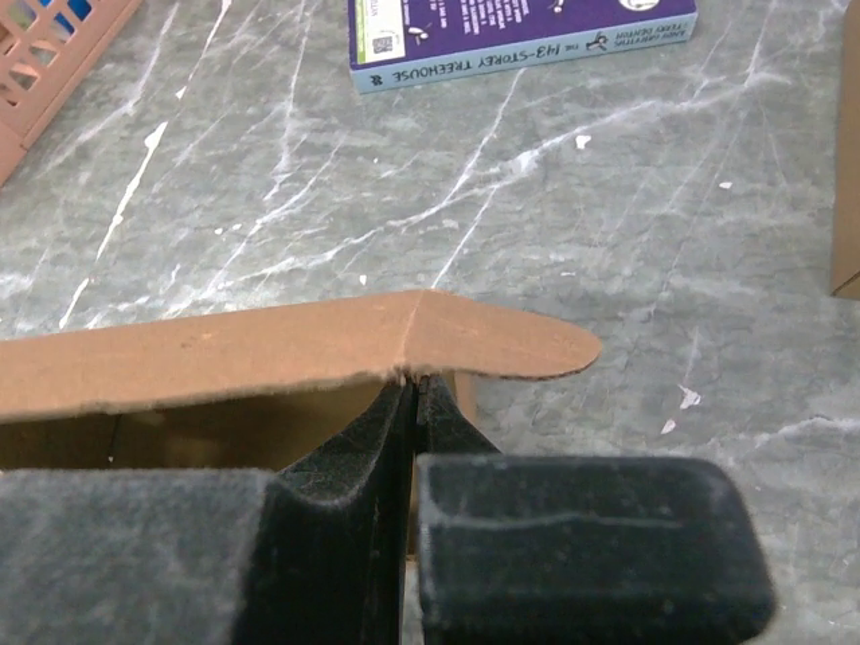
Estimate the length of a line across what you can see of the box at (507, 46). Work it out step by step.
Physical size ≈ 17.6 cm
Edges: (350, 46), (651, 46)
Apparent size = 651 - 350 = 301 px
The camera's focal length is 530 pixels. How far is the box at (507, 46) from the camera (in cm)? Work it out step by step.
Distance from the camera = focal length · physical size / apparent size = 530 · 17.6 / 301 = 31.0 cm
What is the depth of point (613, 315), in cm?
25.0
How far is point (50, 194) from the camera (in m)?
0.33
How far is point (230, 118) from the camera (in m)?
0.33
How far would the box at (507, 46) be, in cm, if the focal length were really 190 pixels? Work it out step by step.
Distance from the camera = focal length · physical size / apparent size = 190 · 17.6 / 301 = 11.1 cm
